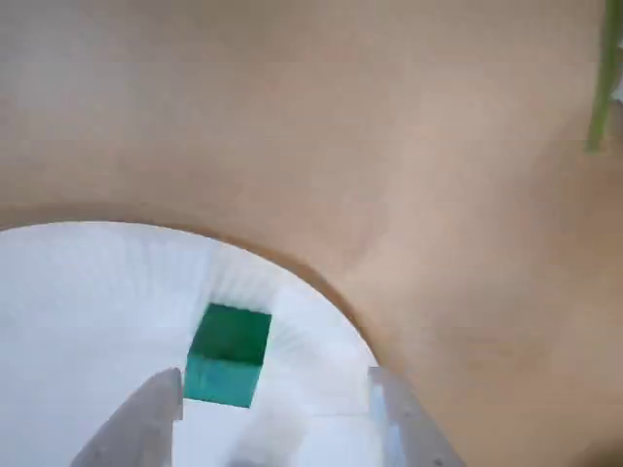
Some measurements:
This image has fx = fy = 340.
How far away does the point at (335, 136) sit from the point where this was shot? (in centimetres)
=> 10.3 centimetres
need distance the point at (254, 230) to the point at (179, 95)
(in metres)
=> 0.046 metres
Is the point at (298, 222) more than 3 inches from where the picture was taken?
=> Yes
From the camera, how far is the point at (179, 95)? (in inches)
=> 3.8 inches
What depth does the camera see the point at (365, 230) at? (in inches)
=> 4.7 inches
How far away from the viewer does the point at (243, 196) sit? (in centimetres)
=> 11.2 centimetres
